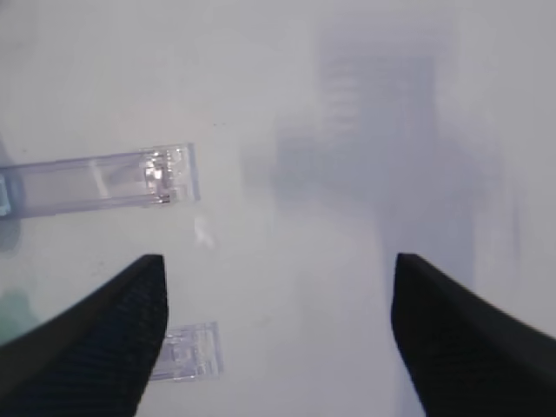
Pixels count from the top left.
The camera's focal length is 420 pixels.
[request] Which one is less deep in the scene, the surface at (415, 364) or the surface at (249, 393)?
[reply] the surface at (415, 364)
[request] How much distance lies between the surface at (499, 215) and the surface at (196, 380), point to point?
[reply] 0.238 metres
[request] the depth at the surface at (228, 220)?
[reply] 0.281 metres
